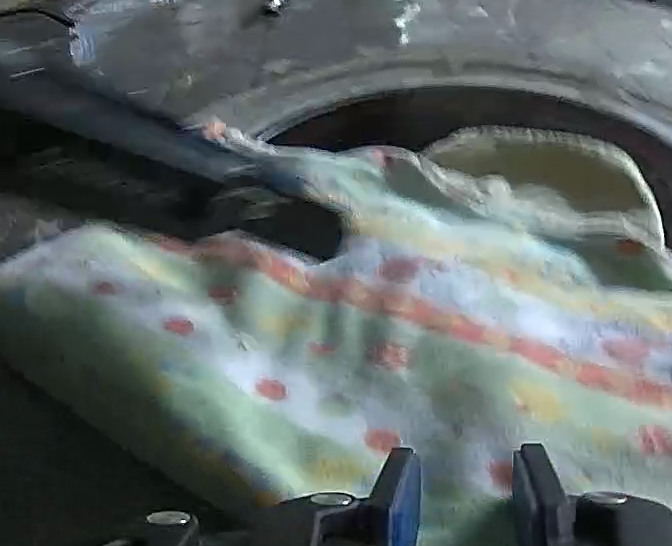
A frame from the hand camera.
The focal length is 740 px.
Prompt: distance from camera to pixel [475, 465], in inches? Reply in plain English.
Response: About 6.9 in from the camera.

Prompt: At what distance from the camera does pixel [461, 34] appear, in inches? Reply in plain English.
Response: Around 19.5 in.

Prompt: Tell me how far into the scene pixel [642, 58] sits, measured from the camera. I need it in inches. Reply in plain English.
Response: That's 17.7 in.

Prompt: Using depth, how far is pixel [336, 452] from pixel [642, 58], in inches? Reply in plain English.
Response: Approximately 15.0 in.

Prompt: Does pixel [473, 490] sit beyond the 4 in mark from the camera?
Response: Yes.

